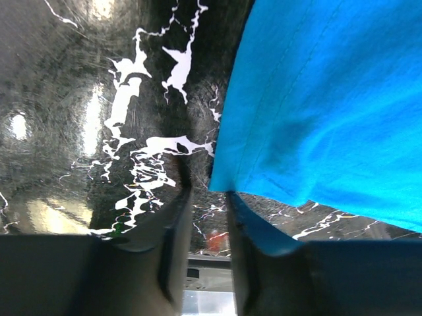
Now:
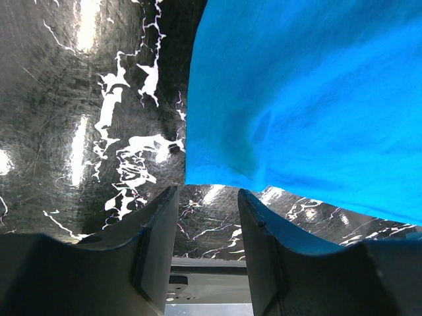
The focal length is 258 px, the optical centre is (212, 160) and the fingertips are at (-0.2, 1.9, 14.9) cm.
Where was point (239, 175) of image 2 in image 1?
[275, 188]
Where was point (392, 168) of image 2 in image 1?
out of view
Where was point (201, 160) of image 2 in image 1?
[232, 169]
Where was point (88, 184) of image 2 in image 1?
[96, 184]
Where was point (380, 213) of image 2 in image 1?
out of view
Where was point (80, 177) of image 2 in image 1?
[88, 176]
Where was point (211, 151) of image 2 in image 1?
[247, 160]
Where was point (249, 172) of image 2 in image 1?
[292, 189]
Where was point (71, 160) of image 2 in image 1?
[76, 159]
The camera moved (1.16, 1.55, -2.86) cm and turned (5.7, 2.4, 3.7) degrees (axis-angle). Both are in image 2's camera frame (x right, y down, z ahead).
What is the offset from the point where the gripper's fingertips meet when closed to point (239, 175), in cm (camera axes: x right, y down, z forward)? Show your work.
Same point in image 1: (275, 188)
Lens distortion: small
Without the rotation = (275, 188) rotated by (-5.7, -2.4, -3.7) degrees = (267, 210)
Parallax in y = 210 − 175 = 35 px
Pixels from centre = 210 − 160 = 50 px
Depth = (focal length × move down − pixels from centre × move ahead) / parallax = (258 × 1.55 − 50 × (-2.86)) / 35 = (399.9 − (-143)) / 35 = 542.9 / 35 = 15.5 cm
Right of the camera = (x − centre x) × depth / focal length = (239 − 212) × 15.5 / 258 = 1.6 cm
Down from the camera = (y − centre y) × depth / focal length = (175 − 160) × 15.5 / 258 = 0.9 cm
From the fingertips = (right, down, depth) − fingertips = (1.6, 0.9, 15.5) − (-0.2, 1.9, 14.9) = (1.8, -1.0, 0.6) cm
Is that point where the fingertips would close? maybe
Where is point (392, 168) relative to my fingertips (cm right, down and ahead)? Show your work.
Same point in image 1: out of view, so can't triangulate
Estimated depth ≈ 18.0 cm
Right of the camera ≈ 12.8 cm
Down from the camera ≈ 0.6 cm
From the fingertips = (right, down, depth) − fingertips = (12.8, 0.6, 18.0) − (-0.2, 1.9, 14.9) = (13.0, -1.3, 3.1) cm
Is that point where the fingertips would close? no
